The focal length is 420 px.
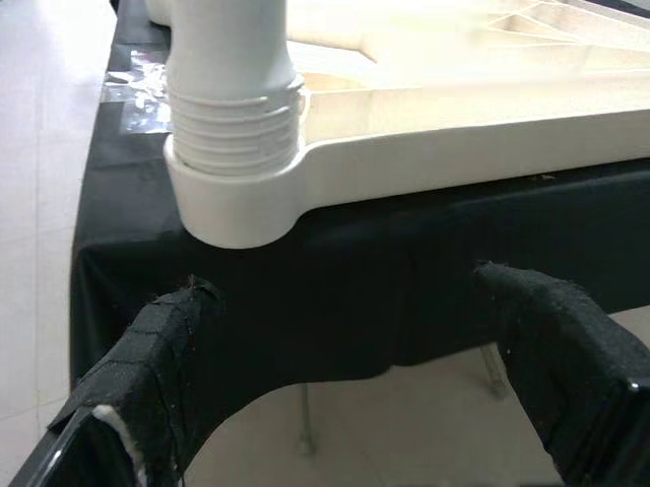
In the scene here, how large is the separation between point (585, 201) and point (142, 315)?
0.25 metres

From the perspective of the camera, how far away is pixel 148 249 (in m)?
0.17

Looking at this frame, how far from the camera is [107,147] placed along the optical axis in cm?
20.9

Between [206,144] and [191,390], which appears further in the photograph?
[206,144]

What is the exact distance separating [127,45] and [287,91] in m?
0.25

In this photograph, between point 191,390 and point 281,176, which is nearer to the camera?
point 191,390

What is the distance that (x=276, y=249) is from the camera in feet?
0.61

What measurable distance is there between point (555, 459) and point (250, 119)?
0.406 feet

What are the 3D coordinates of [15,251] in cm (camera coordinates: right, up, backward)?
(-83.3, -1.7, -107.1)

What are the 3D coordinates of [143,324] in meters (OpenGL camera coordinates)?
(-0.035, -0.015, -0.077)

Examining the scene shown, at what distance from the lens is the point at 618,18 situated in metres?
0.46

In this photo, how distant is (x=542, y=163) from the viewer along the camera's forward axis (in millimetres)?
234

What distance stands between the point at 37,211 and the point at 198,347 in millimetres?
1388

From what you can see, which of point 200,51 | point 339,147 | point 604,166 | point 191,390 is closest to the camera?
point 191,390

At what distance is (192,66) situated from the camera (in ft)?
0.42

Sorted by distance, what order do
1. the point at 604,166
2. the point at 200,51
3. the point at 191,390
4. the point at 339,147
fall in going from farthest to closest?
1. the point at 604,166
2. the point at 339,147
3. the point at 200,51
4. the point at 191,390

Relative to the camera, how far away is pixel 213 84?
13.0 cm

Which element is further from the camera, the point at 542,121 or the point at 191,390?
the point at 542,121

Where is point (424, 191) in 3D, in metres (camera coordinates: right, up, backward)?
(0.049, 0.028, -0.219)

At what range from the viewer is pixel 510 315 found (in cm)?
9.0

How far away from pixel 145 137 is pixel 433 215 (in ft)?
0.52

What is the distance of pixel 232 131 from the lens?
0.14 metres

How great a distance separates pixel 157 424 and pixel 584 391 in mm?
71
